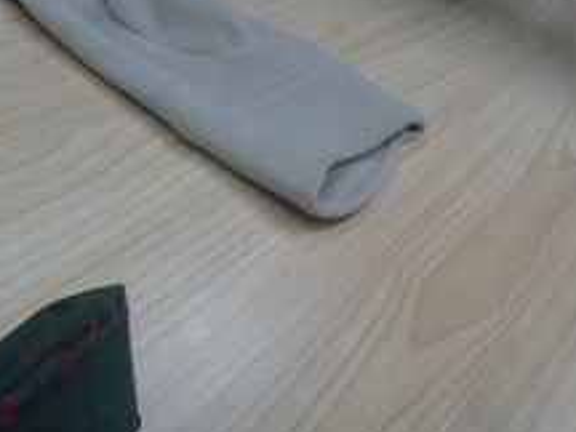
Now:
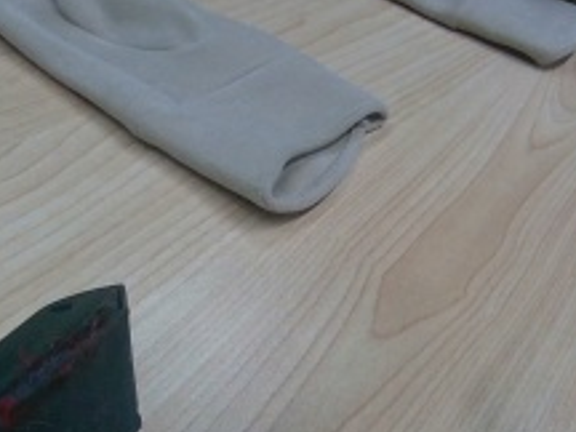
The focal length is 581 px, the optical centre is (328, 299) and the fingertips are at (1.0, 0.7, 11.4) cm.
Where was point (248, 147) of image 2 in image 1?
[293, 152]
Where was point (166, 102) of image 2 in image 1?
[213, 105]
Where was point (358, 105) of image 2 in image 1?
[398, 115]
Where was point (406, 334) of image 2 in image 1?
[446, 341]
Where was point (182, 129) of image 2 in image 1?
[228, 132]
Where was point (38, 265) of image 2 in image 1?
[90, 258]
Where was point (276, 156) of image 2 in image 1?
[319, 161]
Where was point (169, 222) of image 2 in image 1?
[215, 222]
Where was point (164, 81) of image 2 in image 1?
[210, 84]
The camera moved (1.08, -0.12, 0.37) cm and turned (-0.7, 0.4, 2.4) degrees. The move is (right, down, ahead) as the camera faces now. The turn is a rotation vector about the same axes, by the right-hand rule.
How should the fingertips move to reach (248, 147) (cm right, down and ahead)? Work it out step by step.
Match in image 1: (293, 152)
Lens distortion: small
Without the rotation = (293, 152) rotated by (0.7, -0.4, -2.4) degrees = (283, 146)
Disparity in x = 283 − 248 = 35 px
Pixels from centre = 283 − 328 = -45 px
Depth = (focal length × move right − pixels from centre × move ahead) ÷ disparity = (581 × 1.08 − (-45) × 0.37) ÷ 35 = (627.48 − (-16.65)) ÷ 35 = 644.13 ÷ 35 = 18.4 cm
Right of the camera = (x − centre x) × depth ÷ focal length = (248 − 328) × 18.4 ÷ 581 = -2.5 cm
Down from the camera = (y − centre y) × depth ÷ focal length = (147 − 299) × 18.4 ÷ 581 = -4.8 cm
Offset = (right, down, depth) − fingertips = (-2.5, -4.8, 18.4) − (1.0, 0.7, 11.4) = (-3.5, -5.5, 7.0) cm
Between the fingers? no
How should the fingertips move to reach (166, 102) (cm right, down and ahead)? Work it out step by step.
Match in image 1: (213, 105)
Lens distortion: small
Without the rotation = (213, 105) rotated by (0.7, -0.4, -2.4) degrees = (200, 102)
Disparity in x = 200 − 166 = 34 px
Pixels from centre = 200 − 328 = -128 px
Depth = (focal length × move right − pixels from centre × move ahead) ÷ disparity = (581 × 1.08 − (-128) × 0.37) ÷ 34 = (627.48 − (-47.36)) ÷ 34 = 674.84 ÷ 34 = 19.8 cm
Right of the camera = (x − centre x) × depth ÷ focal length = (166 − 328) × 19.8 ÷ 581 = -5.5 cm
Down from the camera = (y − centre y) × depth ÷ focal length = (102 − 299) × 19.8 ÷ 581 = -6.7 cm
Offset = (right, down, depth) − fingertips = (-5.5, -6.7, 19.8) − (1.0, 0.7, 11.4) = (-6.5, -7.4, 8.4) cm
Between the fingers? no
